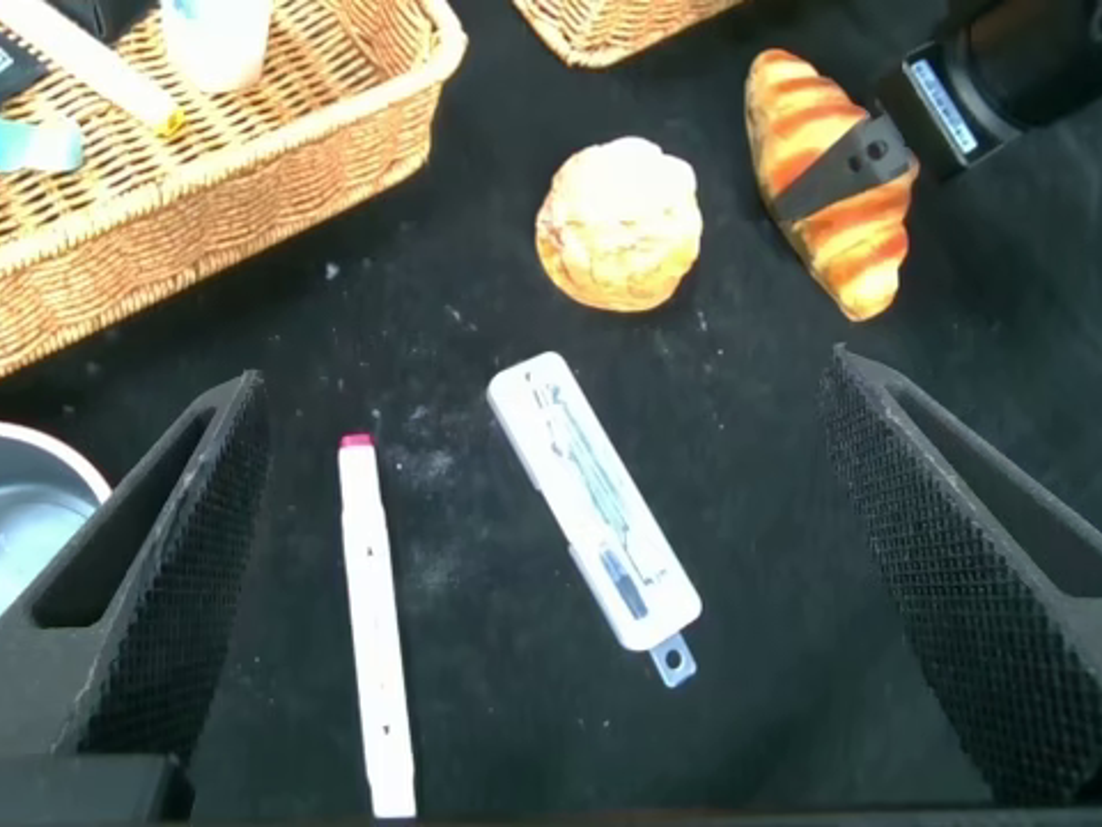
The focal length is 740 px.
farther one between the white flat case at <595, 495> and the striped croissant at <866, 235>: the striped croissant
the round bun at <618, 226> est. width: 7.3 centimeters
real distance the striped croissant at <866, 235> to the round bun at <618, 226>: 14.5 centimeters
